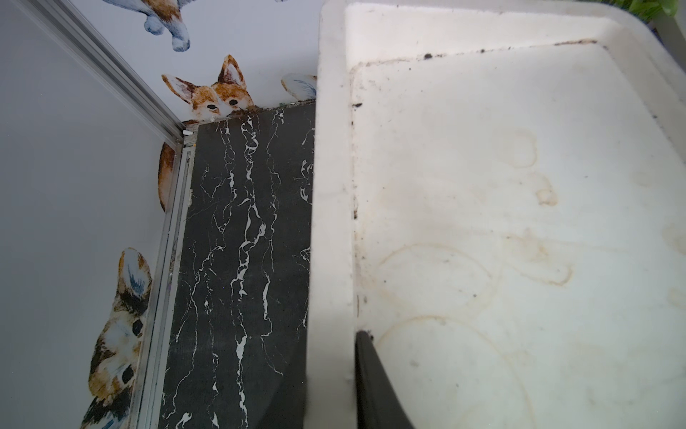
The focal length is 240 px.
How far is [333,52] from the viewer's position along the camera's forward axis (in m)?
0.12

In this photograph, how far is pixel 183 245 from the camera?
1.327ft

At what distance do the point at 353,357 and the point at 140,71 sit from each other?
1.824ft

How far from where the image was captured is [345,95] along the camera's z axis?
11.2 centimetres

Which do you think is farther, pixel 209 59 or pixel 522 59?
pixel 209 59

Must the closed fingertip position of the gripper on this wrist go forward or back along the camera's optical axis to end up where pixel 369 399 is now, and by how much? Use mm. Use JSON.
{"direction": "back", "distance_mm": 30}

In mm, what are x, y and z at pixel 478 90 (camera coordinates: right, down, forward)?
(83, -65, 138)

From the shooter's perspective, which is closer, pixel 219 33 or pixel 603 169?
pixel 603 169

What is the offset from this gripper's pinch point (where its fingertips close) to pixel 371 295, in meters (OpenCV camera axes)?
(0.016, -0.015, 0.012)

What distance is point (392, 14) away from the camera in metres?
0.13

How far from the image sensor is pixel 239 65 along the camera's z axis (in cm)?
43.2

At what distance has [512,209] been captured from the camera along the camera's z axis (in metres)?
0.11

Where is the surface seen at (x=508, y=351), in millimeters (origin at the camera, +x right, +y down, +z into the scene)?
(69, 52, 95)

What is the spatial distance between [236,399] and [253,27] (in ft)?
1.67

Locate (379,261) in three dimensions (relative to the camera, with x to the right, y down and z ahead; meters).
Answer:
(0.021, 0.022, 0.111)

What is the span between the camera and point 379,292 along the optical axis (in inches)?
4.22

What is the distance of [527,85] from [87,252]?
0.51 m

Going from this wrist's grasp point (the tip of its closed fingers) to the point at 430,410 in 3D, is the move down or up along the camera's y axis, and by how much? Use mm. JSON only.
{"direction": "down", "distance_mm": 22}

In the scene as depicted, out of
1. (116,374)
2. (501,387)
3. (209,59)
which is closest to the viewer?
(501,387)

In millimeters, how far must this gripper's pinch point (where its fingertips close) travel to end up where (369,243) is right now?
43

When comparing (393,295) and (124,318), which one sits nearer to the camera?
(393,295)

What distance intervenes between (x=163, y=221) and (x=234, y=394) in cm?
33.1

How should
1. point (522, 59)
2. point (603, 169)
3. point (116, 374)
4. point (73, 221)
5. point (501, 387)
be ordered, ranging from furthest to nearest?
point (116, 374) > point (73, 221) > point (522, 59) > point (603, 169) > point (501, 387)

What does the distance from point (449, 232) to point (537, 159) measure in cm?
6.0

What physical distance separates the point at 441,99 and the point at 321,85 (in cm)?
7.2

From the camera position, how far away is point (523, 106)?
0.13 m

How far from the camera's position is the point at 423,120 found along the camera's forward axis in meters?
0.13
